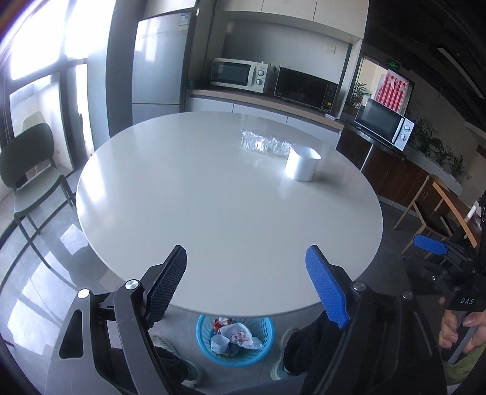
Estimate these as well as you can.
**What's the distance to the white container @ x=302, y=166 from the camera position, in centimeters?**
Depth: 35.7 cm.

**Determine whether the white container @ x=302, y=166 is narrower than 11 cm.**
yes

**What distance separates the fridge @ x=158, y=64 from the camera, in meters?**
It's 1.002 m away.

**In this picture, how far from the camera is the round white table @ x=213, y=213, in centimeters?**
The round white table @ x=213, y=213 sits about 27.1 cm away.

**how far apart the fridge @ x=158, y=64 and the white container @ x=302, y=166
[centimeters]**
I'd say 138.2 cm.

